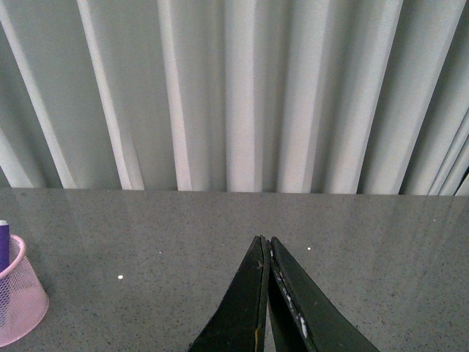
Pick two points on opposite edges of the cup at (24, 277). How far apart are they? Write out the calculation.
Physical size ≈ 11.3 cm
Endpoints: (24, 242), (24, 336)
Size in the image = 336 - 242 = 94 px
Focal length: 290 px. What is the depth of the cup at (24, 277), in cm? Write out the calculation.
Depth = focal length · physical size / size in the image = 290 · 11.3 / 94 = 34.9 cm
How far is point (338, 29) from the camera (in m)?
0.47
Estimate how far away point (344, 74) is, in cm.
52.0
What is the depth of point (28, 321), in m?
0.34
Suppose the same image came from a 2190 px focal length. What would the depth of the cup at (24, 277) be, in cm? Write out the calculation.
Depth = focal length · physical size / size in the image = 2190 · 11.3 / 94 = 263.3 cm
